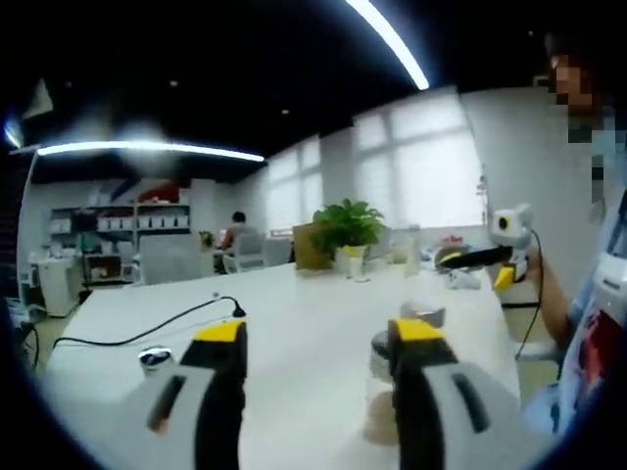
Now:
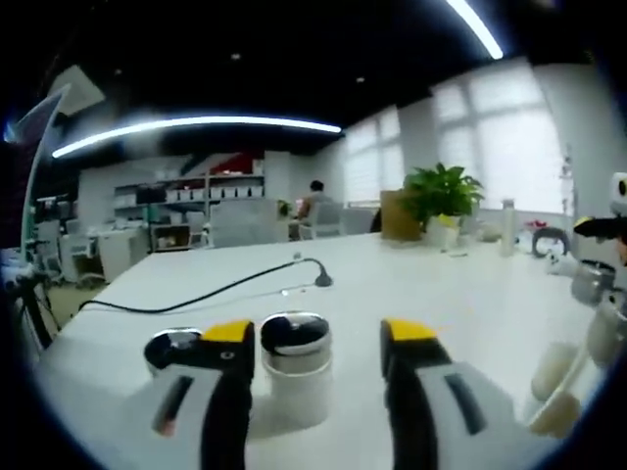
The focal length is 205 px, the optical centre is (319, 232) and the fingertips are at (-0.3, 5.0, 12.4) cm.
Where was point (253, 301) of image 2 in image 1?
[189, 331]
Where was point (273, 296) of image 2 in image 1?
[203, 327]
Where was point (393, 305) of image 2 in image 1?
[302, 330]
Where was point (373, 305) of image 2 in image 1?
[285, 331]
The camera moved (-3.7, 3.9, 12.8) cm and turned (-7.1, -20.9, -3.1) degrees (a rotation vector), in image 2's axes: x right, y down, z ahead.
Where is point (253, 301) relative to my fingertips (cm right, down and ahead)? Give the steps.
In image 1: (189, 331)
Lens distortion: too large to triangulate
Depth by eye ~ 34.6 cm
Right of the camera ~ -12.0 cm
Down from the camera ~ 12.6 cm
Offset = (right, down, depth) - fingertips = (-12.0, 12.6, 34.6) - (-0.3, 5.0, 12.4) = (-11.7, 7.6, 22.2) cm
Between the fingers? no
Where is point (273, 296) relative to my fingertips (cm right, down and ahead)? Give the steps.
In image 1: (203, 327)
Lens distortion: too large to triangulate
Depth by eye ~ 37.1 cm
Right of the camera ~ -8.6 cm
Down from the camera ~ 12.2 cm
Offset = (right, down, depth) - fingertips = (-8.6, 12.2, 37.1) - (-0.3, 5.0, 12.4) = (-8.3, 7.2, 24.7) cm
Between the fingers? no
